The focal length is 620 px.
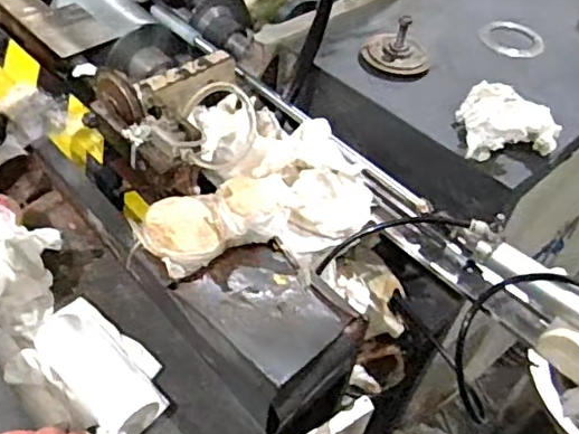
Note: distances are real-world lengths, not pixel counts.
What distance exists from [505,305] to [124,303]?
441mm

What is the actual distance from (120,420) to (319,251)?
31.6cm

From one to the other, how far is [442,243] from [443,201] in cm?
11.0

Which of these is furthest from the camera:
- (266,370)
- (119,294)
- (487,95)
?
(487,95)

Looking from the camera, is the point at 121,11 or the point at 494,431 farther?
the point at 494,431

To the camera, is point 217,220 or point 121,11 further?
point 121,11

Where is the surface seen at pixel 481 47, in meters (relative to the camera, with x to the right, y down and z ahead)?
(0.296, -0.261, 0.972)

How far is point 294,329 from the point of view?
58.7 centimetres

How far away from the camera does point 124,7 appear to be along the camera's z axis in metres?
0.976

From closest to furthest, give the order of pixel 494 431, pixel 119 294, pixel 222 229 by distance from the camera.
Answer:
pixel 222 229 → pixel 119 294 → pixel 494 431

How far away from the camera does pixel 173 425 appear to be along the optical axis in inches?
23.22

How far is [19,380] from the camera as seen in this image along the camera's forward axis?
56.4 centimetres

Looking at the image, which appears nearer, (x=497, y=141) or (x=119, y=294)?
(x=119, y=294)

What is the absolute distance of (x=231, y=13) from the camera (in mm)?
1056

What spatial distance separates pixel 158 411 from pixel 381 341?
0.359 meters

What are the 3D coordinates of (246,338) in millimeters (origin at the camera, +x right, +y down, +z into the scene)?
(-39, 109, 560)

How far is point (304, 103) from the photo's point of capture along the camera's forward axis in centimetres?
92.9

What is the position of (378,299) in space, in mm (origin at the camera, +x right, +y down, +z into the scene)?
(122, 113, 867)

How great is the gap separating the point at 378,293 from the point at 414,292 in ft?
0.356

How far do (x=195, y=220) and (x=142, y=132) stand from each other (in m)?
0.132

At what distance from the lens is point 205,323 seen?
0.569 meters

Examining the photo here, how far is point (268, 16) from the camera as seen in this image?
1057 millimetres

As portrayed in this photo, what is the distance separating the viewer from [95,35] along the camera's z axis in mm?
909
